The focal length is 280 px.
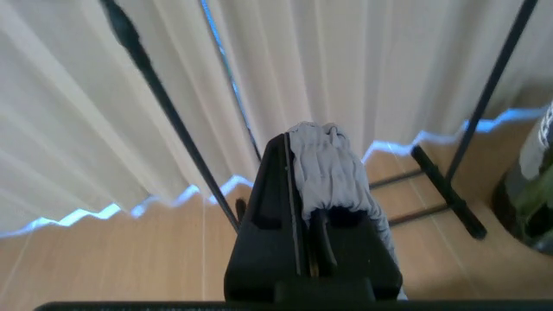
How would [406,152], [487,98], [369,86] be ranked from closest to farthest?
[487,98] < [369,86] < [406,152]

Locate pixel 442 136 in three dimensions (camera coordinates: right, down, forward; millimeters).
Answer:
(703, -73, 1174)

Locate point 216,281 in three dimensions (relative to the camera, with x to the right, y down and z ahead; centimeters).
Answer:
(-20.5, 44.8, 99.2)

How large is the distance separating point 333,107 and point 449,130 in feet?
1.755

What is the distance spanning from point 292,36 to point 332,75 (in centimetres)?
21.1

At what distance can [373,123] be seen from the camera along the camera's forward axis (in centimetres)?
110.0

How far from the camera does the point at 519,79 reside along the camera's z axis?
1.023m

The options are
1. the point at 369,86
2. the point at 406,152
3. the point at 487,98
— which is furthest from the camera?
the point at 406,152

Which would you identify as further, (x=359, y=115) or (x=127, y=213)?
(x=127, y=213)

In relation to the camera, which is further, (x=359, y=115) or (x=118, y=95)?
(x=359, y=115)

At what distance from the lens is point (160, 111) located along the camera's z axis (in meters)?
0.863

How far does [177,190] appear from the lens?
1.202m

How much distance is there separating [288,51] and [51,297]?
1.266 metres

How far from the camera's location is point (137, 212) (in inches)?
49.04

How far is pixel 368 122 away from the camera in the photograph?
1063mm

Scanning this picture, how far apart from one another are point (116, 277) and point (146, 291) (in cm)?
15.6

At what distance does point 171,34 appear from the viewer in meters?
0.759

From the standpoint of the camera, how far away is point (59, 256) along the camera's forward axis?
1186 mm

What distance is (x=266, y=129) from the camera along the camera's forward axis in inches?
39.57

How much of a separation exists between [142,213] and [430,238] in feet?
3.780

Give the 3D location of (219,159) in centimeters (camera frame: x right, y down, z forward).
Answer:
(-21.9, 1.9, 111.9)

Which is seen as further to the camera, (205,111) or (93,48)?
(205,111)

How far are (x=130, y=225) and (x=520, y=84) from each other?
5.392ft
